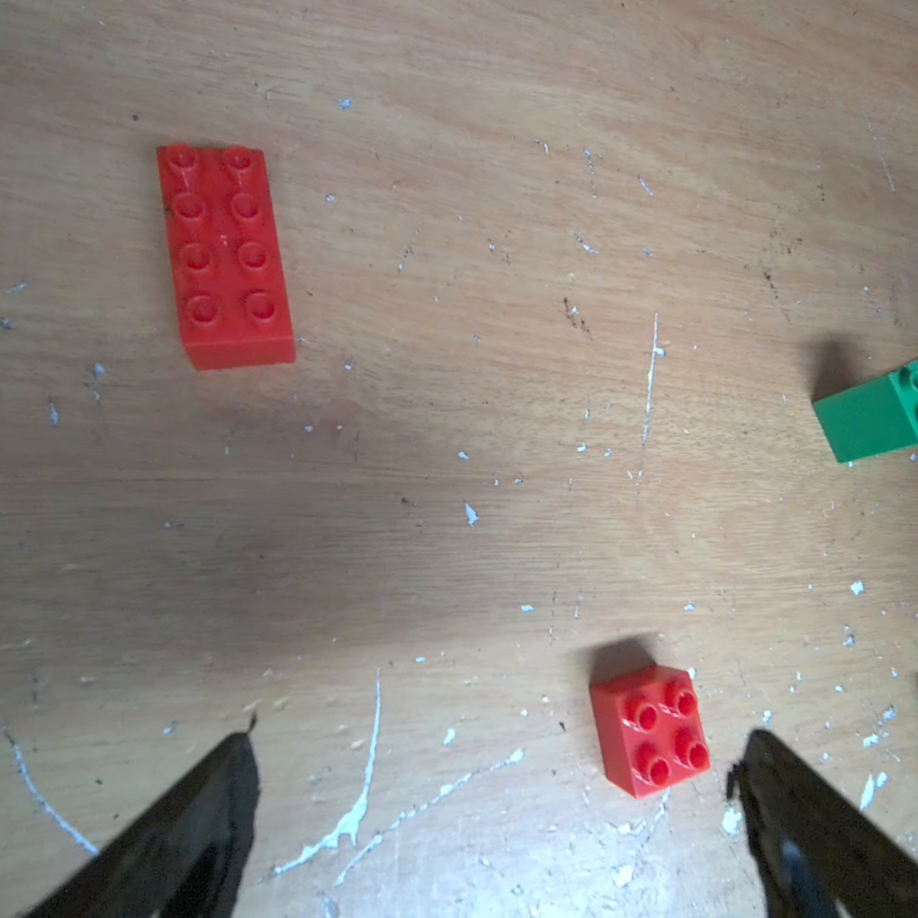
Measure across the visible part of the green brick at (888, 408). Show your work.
True size: about 3.2 cm
Edges: (876, 379), (905, 448)
Size in pixels = sqrt((905 - 876)^2 + (448 - 379)^2) = 75 px
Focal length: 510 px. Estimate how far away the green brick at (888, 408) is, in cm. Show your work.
Depth = focal length * true size / size in pixels = 510 * 3.2 / 75 = 21.8 cm
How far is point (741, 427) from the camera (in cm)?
24.3
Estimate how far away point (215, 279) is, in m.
0.161
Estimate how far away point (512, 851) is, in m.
0.175
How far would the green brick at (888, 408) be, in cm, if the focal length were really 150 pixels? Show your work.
Depth = focal length * true size / size in pixels = 150 * 3.2 / 75 = 6.4 cm
